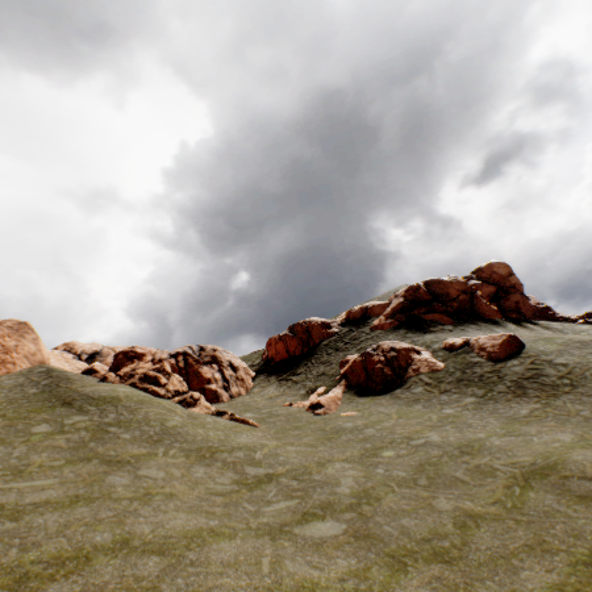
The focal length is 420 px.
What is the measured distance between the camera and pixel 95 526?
11282mm

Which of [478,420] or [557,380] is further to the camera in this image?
[557,380]

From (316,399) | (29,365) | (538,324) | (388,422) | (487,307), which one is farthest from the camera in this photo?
(538,324)

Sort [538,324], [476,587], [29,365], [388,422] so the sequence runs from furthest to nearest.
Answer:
1. [538,324]
2. [29,365]
3. [388,422]
4. [476,587]

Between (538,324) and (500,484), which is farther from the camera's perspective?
(538,324)

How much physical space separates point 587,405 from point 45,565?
880 inches

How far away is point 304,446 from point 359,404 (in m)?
8.12

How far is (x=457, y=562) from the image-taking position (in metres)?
10.6

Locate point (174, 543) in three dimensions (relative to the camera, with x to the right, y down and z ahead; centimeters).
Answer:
(-317, 645, 1079)

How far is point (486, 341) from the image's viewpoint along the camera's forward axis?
29.0m

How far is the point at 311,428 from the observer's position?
2365cm

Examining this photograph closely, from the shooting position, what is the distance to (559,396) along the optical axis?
22.0 metres

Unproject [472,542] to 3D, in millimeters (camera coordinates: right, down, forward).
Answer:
(4692, 6618, 11387)

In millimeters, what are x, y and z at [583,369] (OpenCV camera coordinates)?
(15987, 4159, 24045)

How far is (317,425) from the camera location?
947 inches

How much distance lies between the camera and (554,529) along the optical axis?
38.0 ft

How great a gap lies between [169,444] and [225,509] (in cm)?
614

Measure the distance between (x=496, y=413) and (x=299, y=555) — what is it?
14.7m

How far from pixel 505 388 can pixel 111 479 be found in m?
20.6

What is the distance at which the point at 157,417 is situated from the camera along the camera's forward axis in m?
20.9

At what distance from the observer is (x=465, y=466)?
15974 mm

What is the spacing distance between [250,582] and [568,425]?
16.0 metres

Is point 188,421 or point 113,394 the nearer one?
point 188,421
